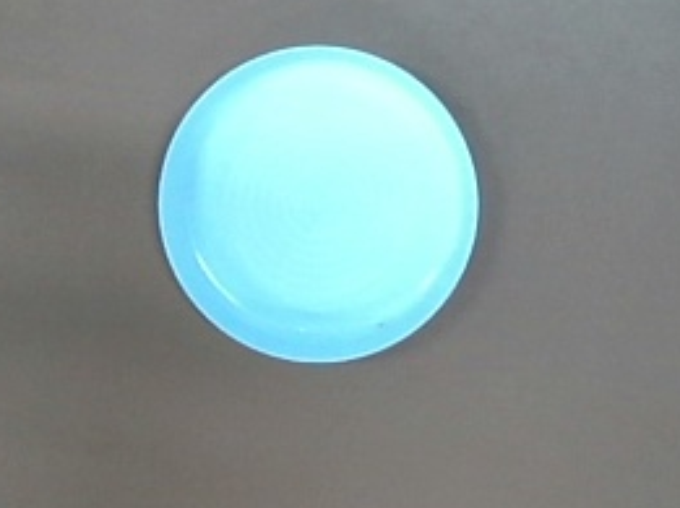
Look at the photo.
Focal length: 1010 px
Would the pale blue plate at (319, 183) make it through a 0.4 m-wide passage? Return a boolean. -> True
